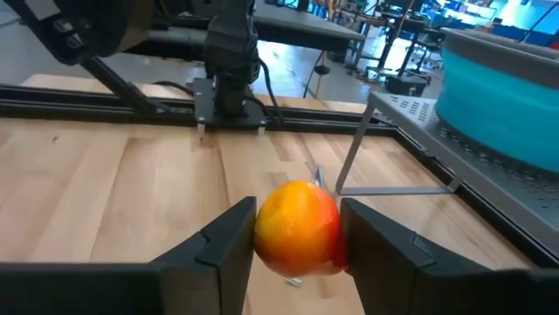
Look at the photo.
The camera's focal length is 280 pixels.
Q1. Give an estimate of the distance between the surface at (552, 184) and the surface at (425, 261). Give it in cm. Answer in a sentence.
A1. The vector from the surface at (552, 184) to the surface at (425, 261) has a length of 24.4 cm.

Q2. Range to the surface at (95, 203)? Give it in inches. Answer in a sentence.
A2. The camera is separated from the surface at (95, 203) by 12.3 in.

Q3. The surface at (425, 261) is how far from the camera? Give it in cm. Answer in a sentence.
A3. In this image, the depth of the surface at (425, 261) is roughly 6.1 cm.

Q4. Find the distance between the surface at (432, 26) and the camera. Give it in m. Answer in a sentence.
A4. From where the picture was taken, the surface at (432, 26) is about 4.291 m away.

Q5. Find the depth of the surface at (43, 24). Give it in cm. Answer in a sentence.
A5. The surface at (43, 24) has a depth from the camera of 14.4 cm.

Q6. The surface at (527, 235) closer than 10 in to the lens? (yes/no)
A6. no

